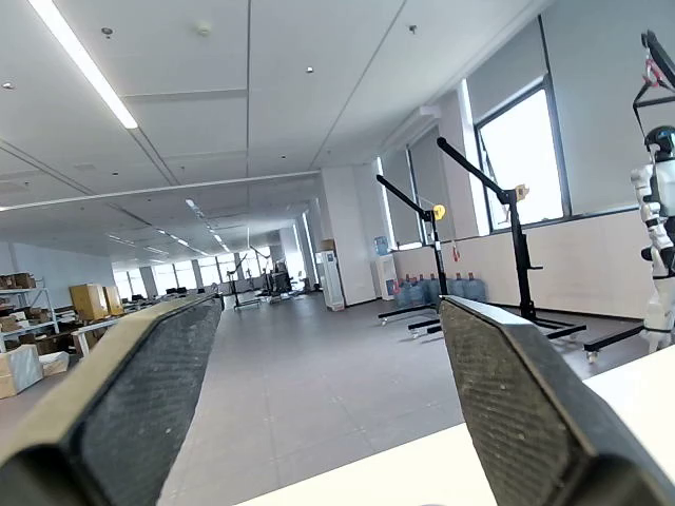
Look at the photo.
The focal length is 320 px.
Query: Out of the spot at (x=642, y=178) and the spot at (x=142, y=319), which one is the farther away?
Result: spot at (x=642, y=178)
Query: Along the camera's depth axis, how much farther is the spot at (x=195, y=393) than the spot at (x=531, y=400)? Report lengths in millimetres.
Result: 27
Query: What's the range from the camera to the spot at (x=454, y=359)? Report lengths in millimetres.
Result: 92
